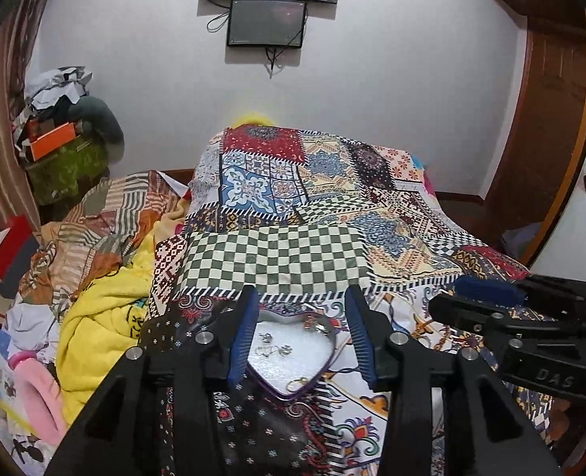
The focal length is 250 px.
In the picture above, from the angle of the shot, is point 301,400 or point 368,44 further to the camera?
point 368,44

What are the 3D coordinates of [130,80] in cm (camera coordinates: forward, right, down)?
(97.7, -97.5, -90.8)

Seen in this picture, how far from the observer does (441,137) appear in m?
1.490

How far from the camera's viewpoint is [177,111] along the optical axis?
46.62 inches

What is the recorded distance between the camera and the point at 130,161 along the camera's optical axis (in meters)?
1.311

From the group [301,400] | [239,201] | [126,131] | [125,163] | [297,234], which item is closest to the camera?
[301,400]

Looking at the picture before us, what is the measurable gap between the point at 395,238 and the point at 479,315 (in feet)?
0.973

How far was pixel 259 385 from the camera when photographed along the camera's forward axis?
20.3 centimetres

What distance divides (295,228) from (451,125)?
1798mm

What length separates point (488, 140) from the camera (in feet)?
4.945

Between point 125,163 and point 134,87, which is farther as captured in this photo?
point 125,163

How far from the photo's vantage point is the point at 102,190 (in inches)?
29.91

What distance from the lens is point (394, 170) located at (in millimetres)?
742

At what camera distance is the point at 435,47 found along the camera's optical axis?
1031mm

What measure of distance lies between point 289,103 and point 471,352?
1.465m

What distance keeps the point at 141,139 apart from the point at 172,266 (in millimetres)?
1351

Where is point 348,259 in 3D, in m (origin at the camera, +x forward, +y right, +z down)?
(0.317, 0.073, 0.028)

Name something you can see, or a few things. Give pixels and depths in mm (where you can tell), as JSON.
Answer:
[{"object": "patchwork bedspread", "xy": [285, 260], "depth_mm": 328}, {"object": "gold ring", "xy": [297, 382]}, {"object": "purple heart-shaped tin", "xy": [285, 366], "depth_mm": 207}, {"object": "yellow blanket", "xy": [99, 312]}, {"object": "wooden door", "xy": [548, 113]}]
